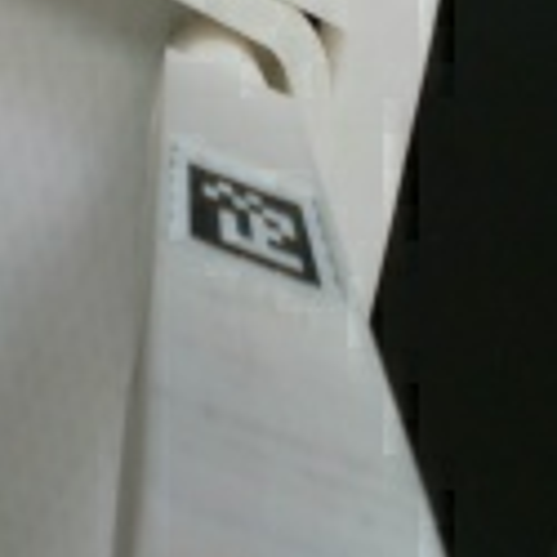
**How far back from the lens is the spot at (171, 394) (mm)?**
The depth is 74 mm.

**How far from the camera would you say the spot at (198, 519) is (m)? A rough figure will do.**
0.06 m or so.

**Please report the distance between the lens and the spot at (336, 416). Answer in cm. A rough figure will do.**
Close to 8 cm.

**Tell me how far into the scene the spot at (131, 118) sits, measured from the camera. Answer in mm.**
190 mm or so.

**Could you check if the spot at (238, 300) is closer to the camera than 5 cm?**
No.

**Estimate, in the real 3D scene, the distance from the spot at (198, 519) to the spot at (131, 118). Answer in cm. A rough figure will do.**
It's about 14 cm.

